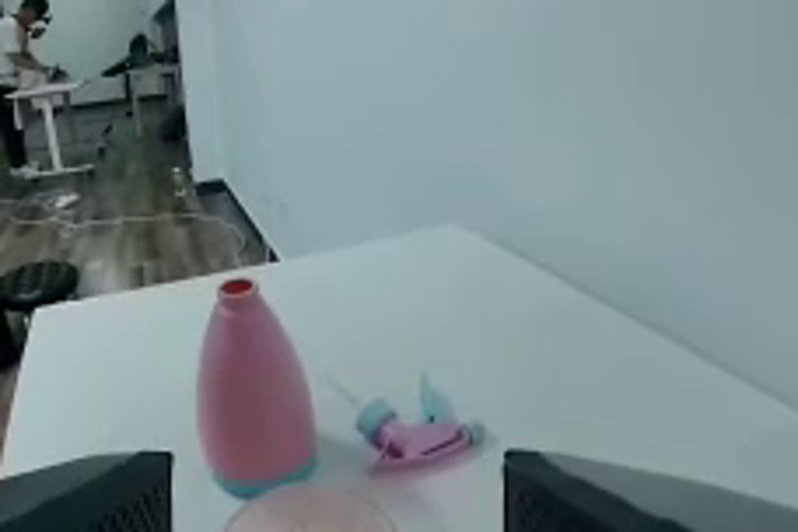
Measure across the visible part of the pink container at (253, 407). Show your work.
Physical size ≈ 6.9 cm
Opposite edges: (197, 395), (301, 378)
Apparent size = sqrt((301 - 197)^2 + (395 - 378)^2) = 105 px
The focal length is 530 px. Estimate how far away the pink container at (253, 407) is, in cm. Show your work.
Depth = focal length * physical size / apparent size = 530 * 6.9 / 105 = 34.8 cm
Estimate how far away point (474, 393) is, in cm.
43.1
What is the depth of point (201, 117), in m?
3.444
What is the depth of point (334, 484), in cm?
34.9
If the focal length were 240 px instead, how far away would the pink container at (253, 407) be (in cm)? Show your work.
Depth = focal length * physical size / apparent size = 240 * 6.9 / 105 = 15.8 cm
